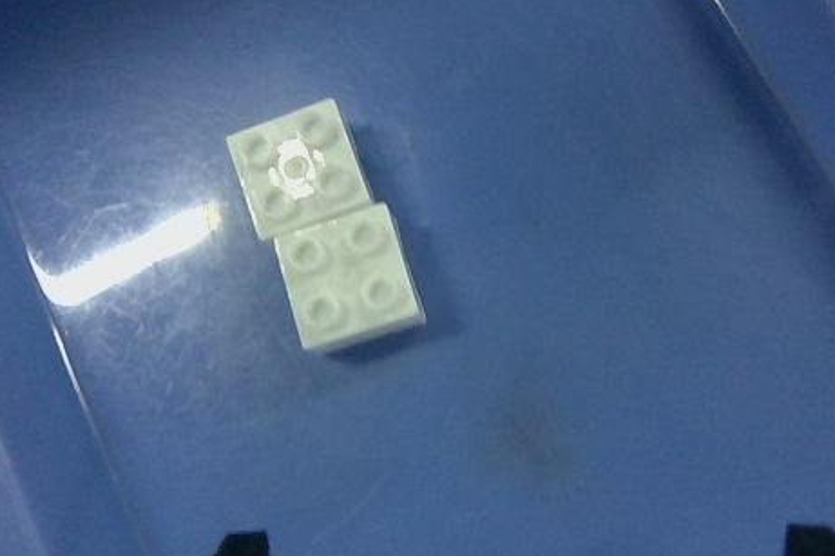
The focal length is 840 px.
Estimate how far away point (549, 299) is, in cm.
23.7
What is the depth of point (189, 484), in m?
0.234
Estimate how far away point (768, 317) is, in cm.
23.1
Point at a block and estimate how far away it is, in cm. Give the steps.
Location: (345, 270)
Opposite edges: (328, 221), (366, 340)
Size in pixels = √((366 - 328)² + (340 - 221)²) = 125 px
Physical size ≈ 3.4 cm
Distance from the camera = focal length × physical size / size in pixels = 840 × 3.4 / 125 = 22.8 cm
